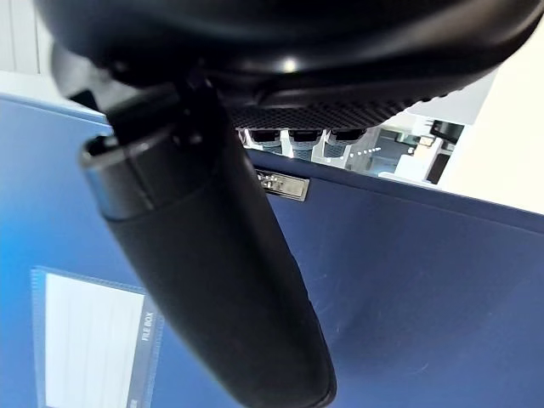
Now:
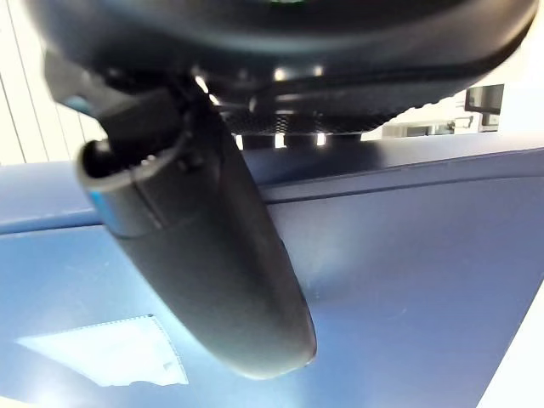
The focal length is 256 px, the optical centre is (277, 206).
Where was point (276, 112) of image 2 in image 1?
on the gripper
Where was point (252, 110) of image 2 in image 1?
on the gripper
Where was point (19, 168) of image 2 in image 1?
out of view
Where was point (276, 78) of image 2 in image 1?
moved
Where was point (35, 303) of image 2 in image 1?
out of view
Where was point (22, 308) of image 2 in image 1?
out of view
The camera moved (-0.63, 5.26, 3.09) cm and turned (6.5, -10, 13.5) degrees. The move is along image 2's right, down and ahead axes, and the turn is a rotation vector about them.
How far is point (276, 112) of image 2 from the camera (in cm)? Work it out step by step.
In image 1: it moves with the camera, so can't triangulate
Depth by eye ≈ 6.3 cm
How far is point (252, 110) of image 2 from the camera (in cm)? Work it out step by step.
In image 1: it moves with the camera, so can't triangulate
Depth by eye ≈ 6.2 cm
